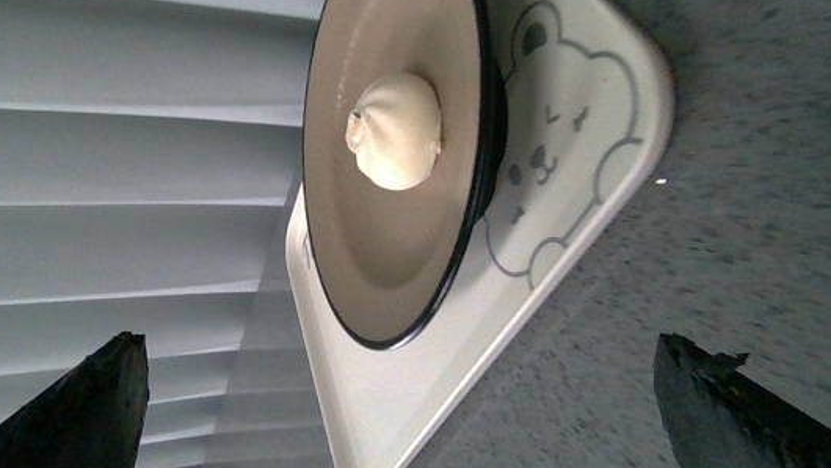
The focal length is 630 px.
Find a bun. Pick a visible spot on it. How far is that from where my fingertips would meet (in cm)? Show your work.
Where the fingertips would meet: at (383, 352), depth ≈ 10.0 cm
Bun: at (397, 131), depth ≈ 30.4 cm
Ahead = object depth − fingertip depth = 30.4 − 10.0 = 20.4 cm
Right of the fingertips ≈ 2.3 cm
Down from the fingertips ≈ -6.1 cm
Total distance = √(ahead² + right² + down²) = √(20.4² + 2.3² + (-6.1)²) = 21.4 cm
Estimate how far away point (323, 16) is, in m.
0.398
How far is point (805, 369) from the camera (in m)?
0.168
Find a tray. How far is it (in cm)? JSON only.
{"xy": [358, 440], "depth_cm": 45.3}
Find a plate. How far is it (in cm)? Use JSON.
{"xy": [364, 250], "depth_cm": 37.3}
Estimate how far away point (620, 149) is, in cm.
22.1
